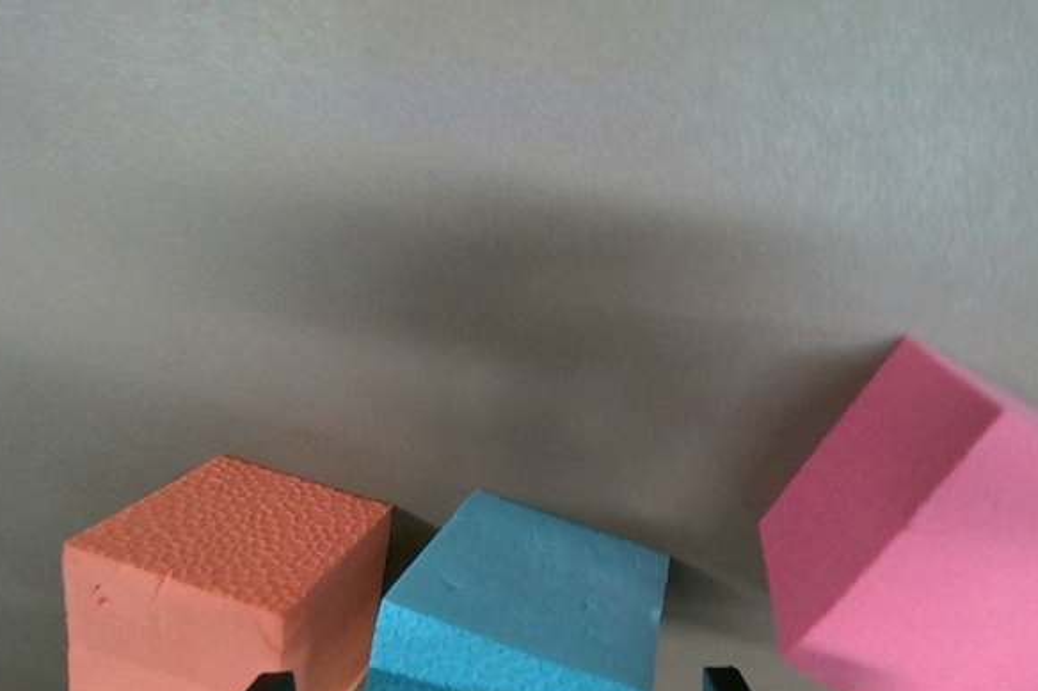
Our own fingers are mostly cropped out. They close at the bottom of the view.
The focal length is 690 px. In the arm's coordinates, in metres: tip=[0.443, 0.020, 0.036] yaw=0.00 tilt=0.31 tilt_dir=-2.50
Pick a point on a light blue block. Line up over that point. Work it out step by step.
Light blue block: pixel (505, 684)
Where the gripper would land: (500, 679)
Offset right in the image ≈ 0.008 m
Offset up in the image ≈ 0.015 m
Image right, in the arm's axes = (cos(yaw), sin(yaw)) = (cos(0.00), sin(0.00)) = (1.000, 0.000)
Image up, in the arm's axes = (-sin(yaw), cos(yaw)) = (0.000, 1.000)
Move = offset right × image right + offset up × image up = 0.008 × (1.000, 0.000) + 0.015 × (0.000, 1.000) = (0.008, 0.015) m
Target = tip + move = (0.443, 0.020) + (0.008, 0.015) = (0.451, 0.035) m
Distance to move = √(0.008² + 0.015²) = 0.017 m
Lined up already (within 0.02 m)? 0.017 < 0.02, so yes
